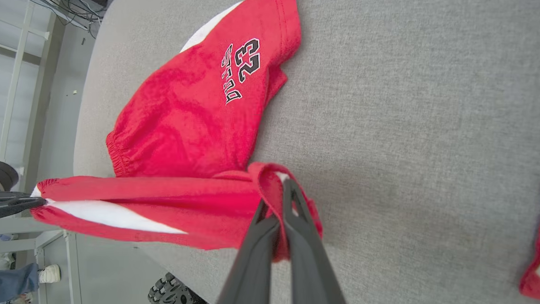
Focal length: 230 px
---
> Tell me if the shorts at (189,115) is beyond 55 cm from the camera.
Nope.
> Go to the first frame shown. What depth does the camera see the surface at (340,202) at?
Looks like 17.9 cm.
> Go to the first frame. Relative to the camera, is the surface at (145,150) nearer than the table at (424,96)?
Nope.
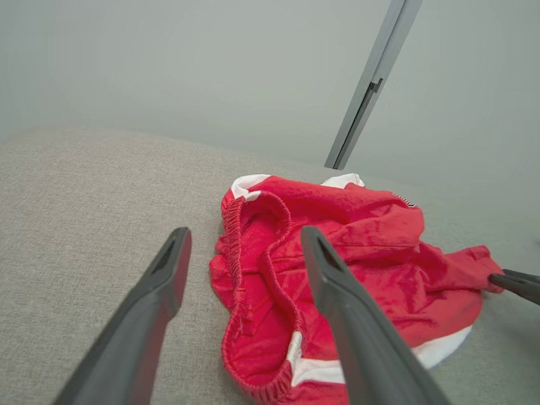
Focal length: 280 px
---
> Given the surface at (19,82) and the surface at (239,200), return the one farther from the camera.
the surface at (19,82)
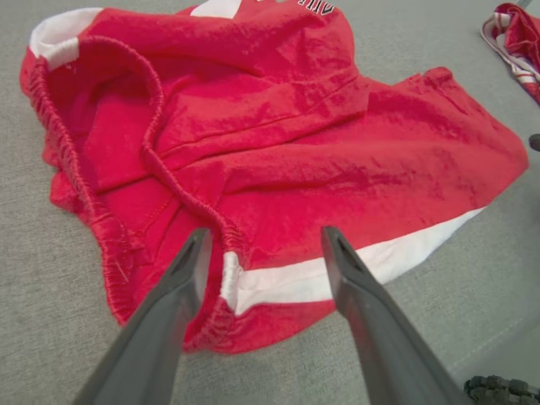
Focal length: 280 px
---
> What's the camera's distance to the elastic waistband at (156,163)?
15.6 cm from the camera.
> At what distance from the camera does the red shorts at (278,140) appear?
Roughly 18.8 cm.
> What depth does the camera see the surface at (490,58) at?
That's 35.9 cm.
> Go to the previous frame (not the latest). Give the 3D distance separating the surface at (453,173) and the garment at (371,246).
Roughly 79.3 cm in a straight line.
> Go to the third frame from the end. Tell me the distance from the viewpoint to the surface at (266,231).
That's 7.6 cm.
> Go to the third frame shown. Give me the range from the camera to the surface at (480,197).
20.2 cm, roughly.
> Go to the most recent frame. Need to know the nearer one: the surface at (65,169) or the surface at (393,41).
It looks like the surface at (65,169) is nearer.
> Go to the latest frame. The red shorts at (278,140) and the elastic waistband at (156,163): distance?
7.9 cm
